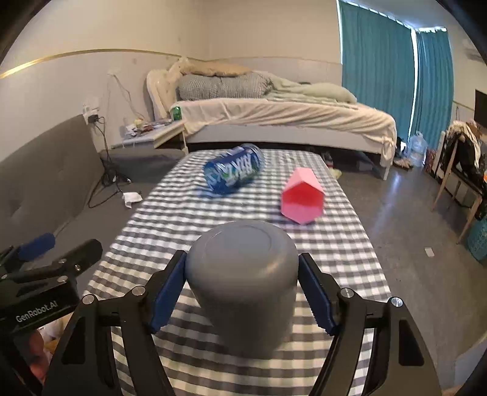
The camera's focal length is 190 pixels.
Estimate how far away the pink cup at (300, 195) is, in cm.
27.0
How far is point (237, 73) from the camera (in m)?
1.41
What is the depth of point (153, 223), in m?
0.28
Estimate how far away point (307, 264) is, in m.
0.10
